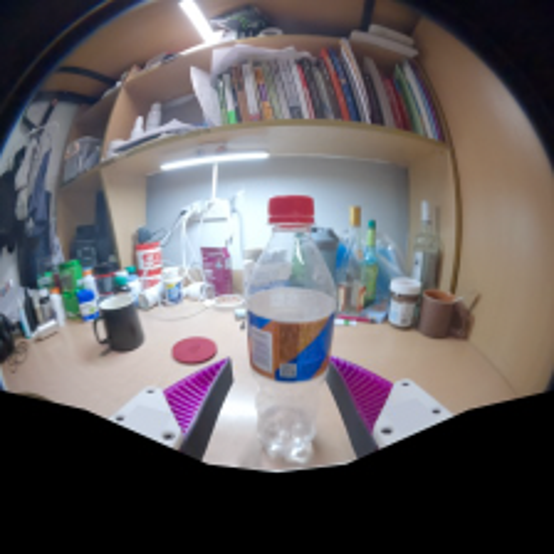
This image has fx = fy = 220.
<question>How far does the black mug at (117, 320) sit from the surface at (110, 246) in inches? Not visible? Then just say 'none'.</question>
<answer>23</answer>
<question>So how far away from us is the surface at (295, 127) in this picture in inches?</question>
<answer>16</answer>
<question>Is there a bookshelf in this image? Return a boolean.</question>
<answer>true</answer>
<question>Where in the image can you see a red lid? Not visible? Then just say 'none'.</question>
<answer>(194, 352)</answer>
